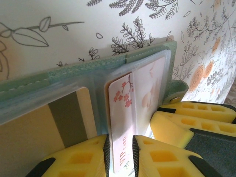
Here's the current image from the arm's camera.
- Wrist camera up/down from the gripper's centerline toward the blossom-printed credit card at (123, 121): up
